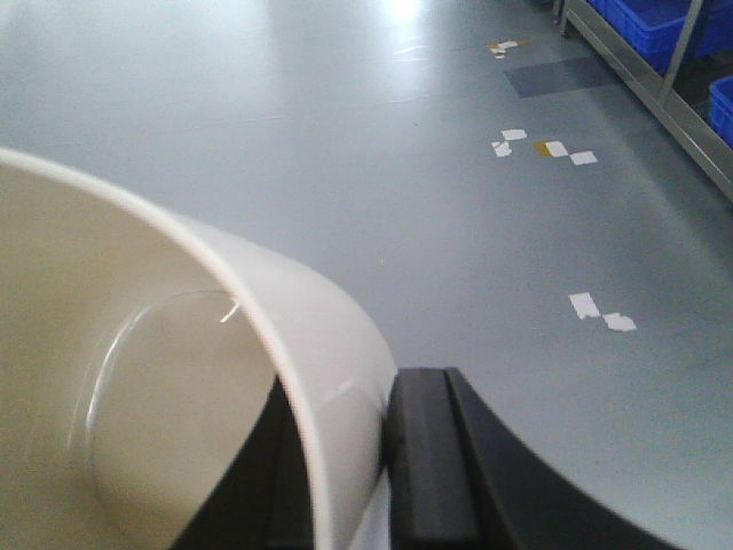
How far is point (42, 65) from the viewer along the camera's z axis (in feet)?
7.260

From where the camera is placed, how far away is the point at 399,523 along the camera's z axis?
82 millimetres

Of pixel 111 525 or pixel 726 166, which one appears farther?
pixel 726 166

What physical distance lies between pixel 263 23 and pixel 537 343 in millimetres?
1689

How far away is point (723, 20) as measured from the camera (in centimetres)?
141.4

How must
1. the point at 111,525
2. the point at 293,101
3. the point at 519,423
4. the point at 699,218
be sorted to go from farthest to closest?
the point at 293,101 → the point at 699,218 → the point at 519,423 → the point at 111,525

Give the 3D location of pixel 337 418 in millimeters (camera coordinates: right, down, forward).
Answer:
(-4, 26, 91)

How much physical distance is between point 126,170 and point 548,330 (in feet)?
4.275

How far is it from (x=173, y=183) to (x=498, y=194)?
93.3 cm

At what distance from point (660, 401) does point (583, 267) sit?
0.342 m

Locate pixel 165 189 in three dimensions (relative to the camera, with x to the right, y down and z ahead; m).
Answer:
(-0.577, -0.189, 1.664)

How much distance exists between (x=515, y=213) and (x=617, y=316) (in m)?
0.365

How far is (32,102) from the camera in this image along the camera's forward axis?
6.721 ft

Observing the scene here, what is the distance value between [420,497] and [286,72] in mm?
2049

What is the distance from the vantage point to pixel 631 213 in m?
1.411

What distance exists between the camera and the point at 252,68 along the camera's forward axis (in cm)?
204.1

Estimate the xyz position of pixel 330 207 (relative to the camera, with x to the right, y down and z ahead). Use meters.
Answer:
(-0.090, -0.126, 1.539)

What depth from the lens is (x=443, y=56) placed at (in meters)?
1.955

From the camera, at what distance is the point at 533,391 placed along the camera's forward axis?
3.732 ft

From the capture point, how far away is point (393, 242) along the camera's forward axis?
1.436 metres

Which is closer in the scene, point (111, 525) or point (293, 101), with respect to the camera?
point (111, 525)

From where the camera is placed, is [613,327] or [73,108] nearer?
[613,327]

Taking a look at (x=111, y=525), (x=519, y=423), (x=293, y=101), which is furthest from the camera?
(x=293, y=101)
